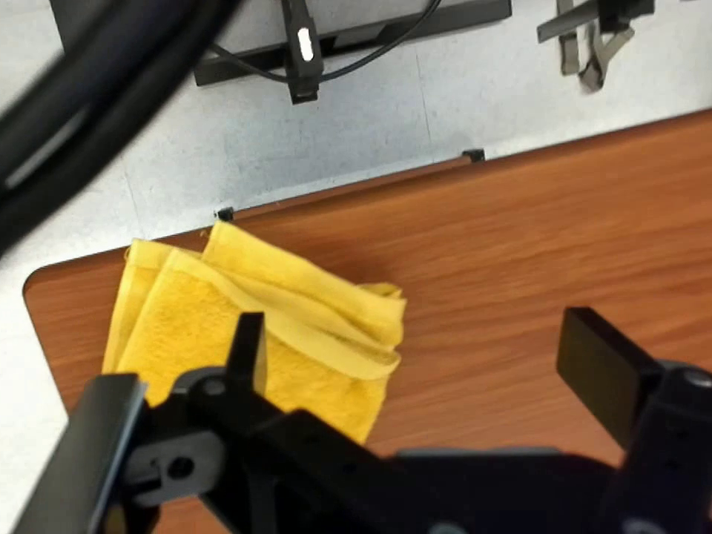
Q: Locate the towel and estimate the distance from the camera (centimeters). Not visible? Then just say 'can't see it'.
A: (291, 319), 32.9 cm
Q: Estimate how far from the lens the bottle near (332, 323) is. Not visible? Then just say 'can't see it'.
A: can't see it
Q: What's the z-distance of the table near (515, 245) from the camera? Not visible? Then just say 'can't see it'.
A: It's about 36.5 cm away.
